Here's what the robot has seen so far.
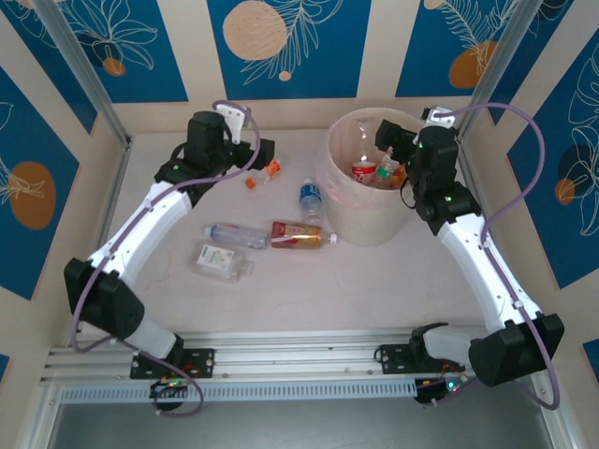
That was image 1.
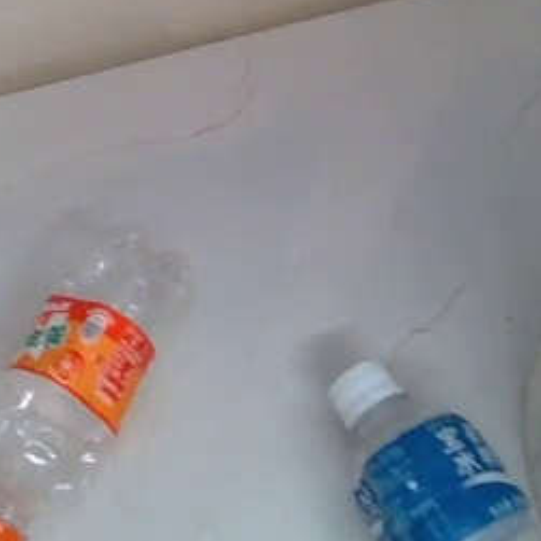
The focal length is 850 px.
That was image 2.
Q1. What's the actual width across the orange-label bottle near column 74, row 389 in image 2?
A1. Best guess: 0.051m.

